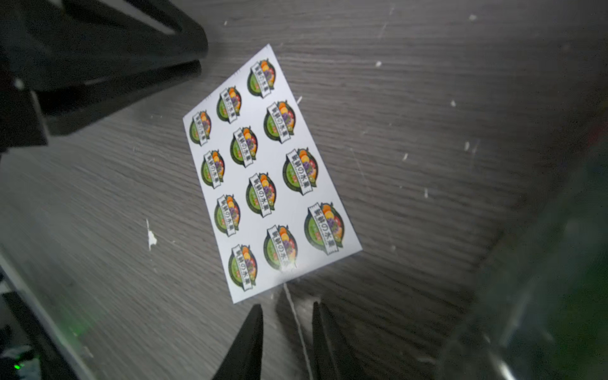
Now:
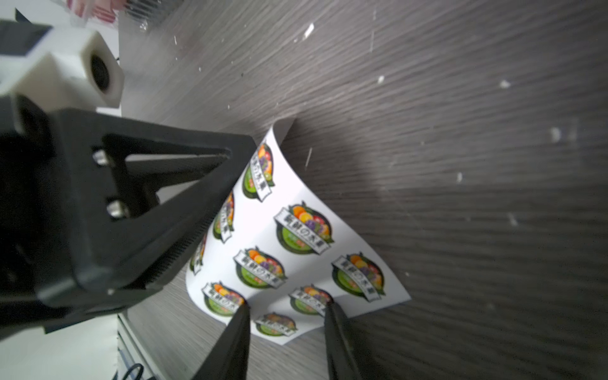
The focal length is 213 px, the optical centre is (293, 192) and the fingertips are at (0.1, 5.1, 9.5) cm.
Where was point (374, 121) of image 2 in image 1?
[362, 94]
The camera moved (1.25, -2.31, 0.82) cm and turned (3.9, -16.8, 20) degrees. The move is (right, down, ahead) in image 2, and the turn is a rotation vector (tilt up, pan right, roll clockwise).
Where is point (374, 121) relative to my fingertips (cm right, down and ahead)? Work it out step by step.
Same point in image 1: (362, 94)
Lens distortion: small
With the camera's turn undone = (362, 94) rotated by (-3.9, 16.8, -20) degrees = (394, 70)
Parallax in y = 70 - 121 = -51 px
Pixels from centre = 70 - 192 = -122 px
Depth = (focal length * move down - pixels from centre * move ahead) / parallax = (213 * (-2.31) - (-122) * 0.82) / (-51) = (-492.03 - (-100.04)) / (-51) = -391.99 / (-51) = 7.7 cm
Right of the camera ~ 2.9 cm
Down from the camera ~ -2.4 cm
From the fingertips = (right, down, depth) - fingertips = (2.9, -2.4, 7.7) - (0.1, 5.1, 9.5) = (2.8, -7.5, -1.8) cm
Between the fingers? no
